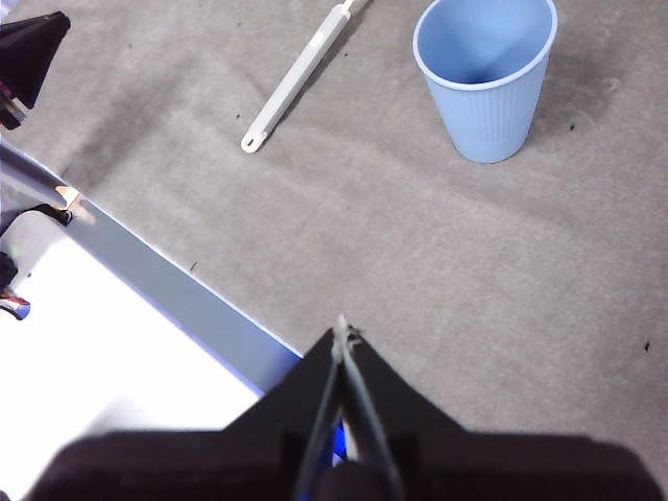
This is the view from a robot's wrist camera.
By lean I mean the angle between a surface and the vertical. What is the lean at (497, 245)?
90°.
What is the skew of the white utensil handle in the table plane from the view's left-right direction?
52°.
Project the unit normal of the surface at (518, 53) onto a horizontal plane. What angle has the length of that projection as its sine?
81°.
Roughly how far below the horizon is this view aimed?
62°.
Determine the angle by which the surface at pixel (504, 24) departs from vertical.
10°.
